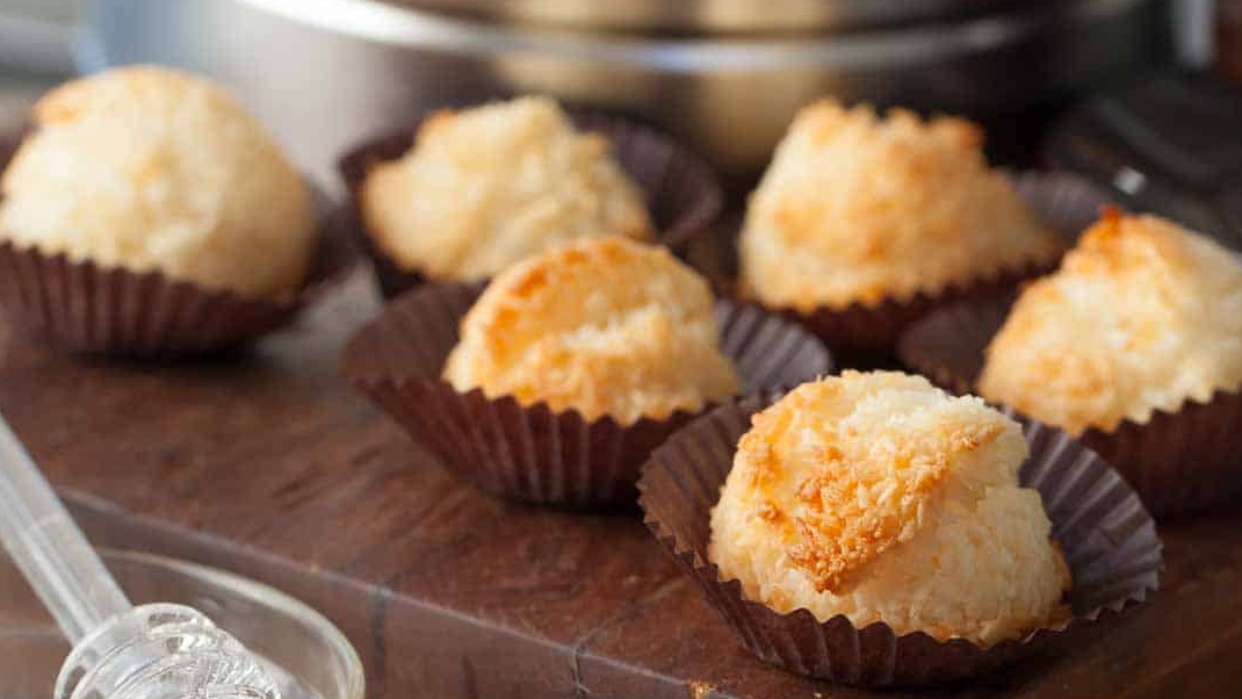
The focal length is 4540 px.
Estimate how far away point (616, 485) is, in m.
0.616
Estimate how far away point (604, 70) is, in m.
0.727
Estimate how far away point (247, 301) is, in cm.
66.4
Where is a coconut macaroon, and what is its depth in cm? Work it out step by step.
Location: (890, 513)
Edge pixels: (731, 468), (1066, 568)
Span in pixels = √((1066 − 731)² + (568 − 468)²) = 350 px
Real span ≈ 4.4 cm
Distance = focal length × real span / span in pixels = 4540 × 4.4 / 350 = 57.1 cm
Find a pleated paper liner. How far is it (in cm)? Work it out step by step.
Location: (878, 649)
Edge pixels: (652, 533), (1157, 575)
Span in pixels = √((1157 − 652)² + (575 − 533)²) = 507 px
Real span ≈ 6.6 cm
Distance = focal length × real span / span in pixels = 4540 × 6.6 / 507 = 59.1 cm
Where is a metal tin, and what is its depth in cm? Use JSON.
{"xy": [615, 8], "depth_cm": 72.5}
